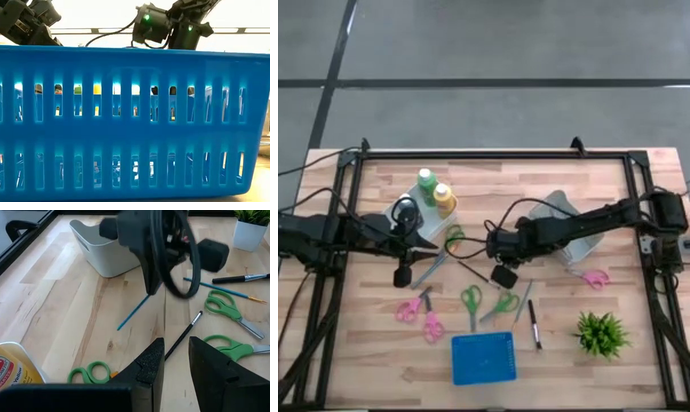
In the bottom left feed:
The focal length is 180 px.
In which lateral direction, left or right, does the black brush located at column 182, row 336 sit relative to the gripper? Right.
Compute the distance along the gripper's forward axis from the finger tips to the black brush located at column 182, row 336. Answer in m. 0.162 meters.
